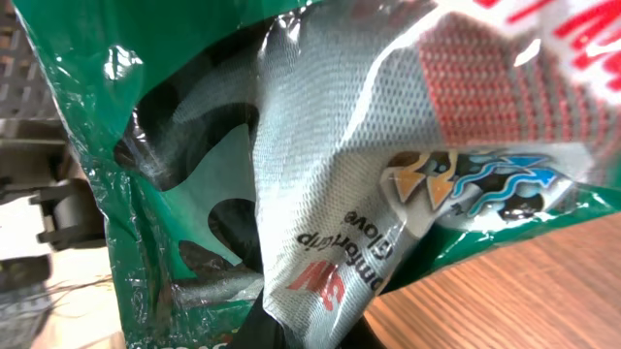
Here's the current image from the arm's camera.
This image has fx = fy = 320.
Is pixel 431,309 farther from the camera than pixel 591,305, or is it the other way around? pixel 431,309
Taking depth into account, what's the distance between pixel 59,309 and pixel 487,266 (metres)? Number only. 2.850
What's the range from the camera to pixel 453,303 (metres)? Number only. 0.301
